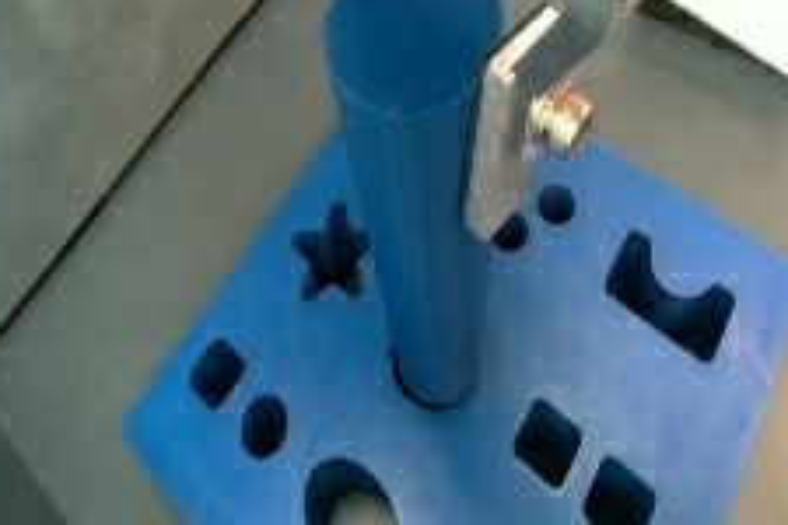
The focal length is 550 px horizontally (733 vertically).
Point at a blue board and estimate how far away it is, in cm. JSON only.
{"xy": [646, 439], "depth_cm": 22.5}
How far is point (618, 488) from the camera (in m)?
0.239
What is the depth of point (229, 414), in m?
0.252
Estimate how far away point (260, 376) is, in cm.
25.8
